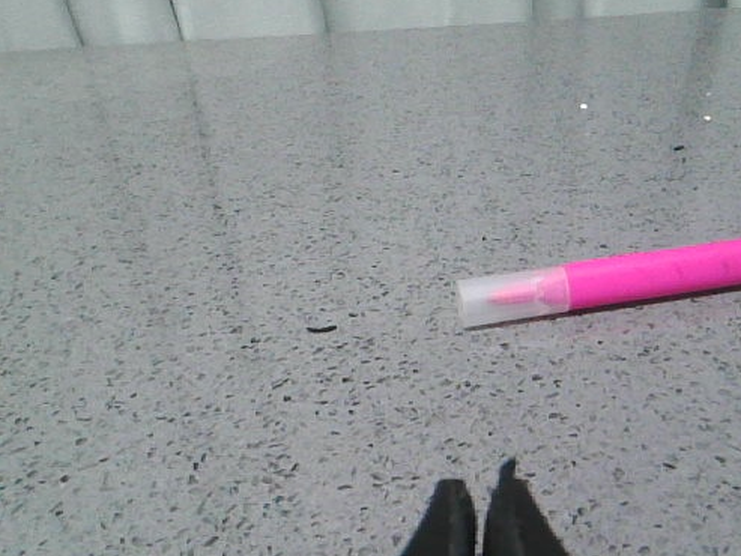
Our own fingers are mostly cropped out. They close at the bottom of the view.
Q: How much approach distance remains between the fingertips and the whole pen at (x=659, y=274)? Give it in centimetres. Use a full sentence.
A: In the pointing direction, the distance still to close between the jaws and the whole pen at (x=659, y=274) is 13 centimetres.
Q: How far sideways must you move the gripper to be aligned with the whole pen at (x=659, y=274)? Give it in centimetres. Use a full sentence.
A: For the fingers to line up with the whole pen at (x=659, y=274), the hand should shift 6 centimetres to the right.
